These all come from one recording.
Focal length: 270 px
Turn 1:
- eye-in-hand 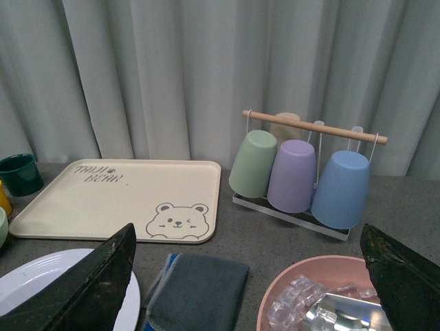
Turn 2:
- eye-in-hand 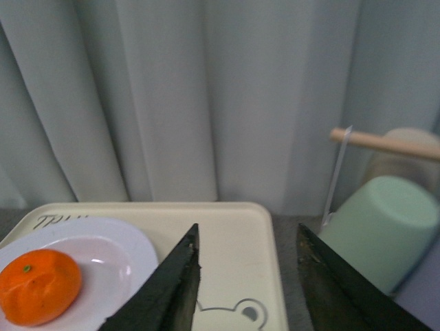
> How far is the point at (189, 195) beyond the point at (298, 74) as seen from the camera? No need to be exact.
around 125 millimetres
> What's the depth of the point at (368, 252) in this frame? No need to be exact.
around 221 millimetres
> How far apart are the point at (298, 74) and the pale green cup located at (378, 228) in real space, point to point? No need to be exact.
around 188 millimetres
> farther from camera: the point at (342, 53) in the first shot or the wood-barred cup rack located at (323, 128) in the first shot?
the point at (342, 53) in the first shot
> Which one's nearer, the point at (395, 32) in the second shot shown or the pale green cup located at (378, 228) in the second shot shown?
the pale green cup located at (378, 228) in the second shot shown
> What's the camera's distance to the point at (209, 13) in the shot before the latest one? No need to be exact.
around 518 millimetres
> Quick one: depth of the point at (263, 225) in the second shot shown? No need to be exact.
around 428 millimetres
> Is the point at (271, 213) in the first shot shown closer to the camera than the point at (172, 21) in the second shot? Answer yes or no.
no
